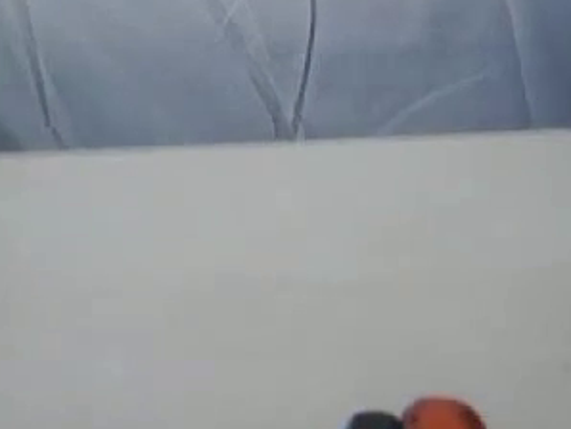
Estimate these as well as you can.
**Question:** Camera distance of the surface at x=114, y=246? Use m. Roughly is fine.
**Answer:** Approximately 0.75 m

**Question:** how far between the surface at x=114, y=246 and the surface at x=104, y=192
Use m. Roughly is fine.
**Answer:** Approximately 0.08 m

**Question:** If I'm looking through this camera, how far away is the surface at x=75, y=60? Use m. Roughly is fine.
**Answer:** Approximately 1.03 m

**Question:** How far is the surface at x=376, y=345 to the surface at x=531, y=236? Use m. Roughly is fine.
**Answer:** Approximately 0.13 m

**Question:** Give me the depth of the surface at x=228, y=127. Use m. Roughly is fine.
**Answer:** Approximately 1.00 m

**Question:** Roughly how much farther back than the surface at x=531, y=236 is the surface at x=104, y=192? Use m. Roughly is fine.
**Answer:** Approximately 0.22 m

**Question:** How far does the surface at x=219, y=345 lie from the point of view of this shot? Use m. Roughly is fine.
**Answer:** Approximately 0.62 m

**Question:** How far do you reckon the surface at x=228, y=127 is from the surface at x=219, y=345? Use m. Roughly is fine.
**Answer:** Approximately 0.42 m

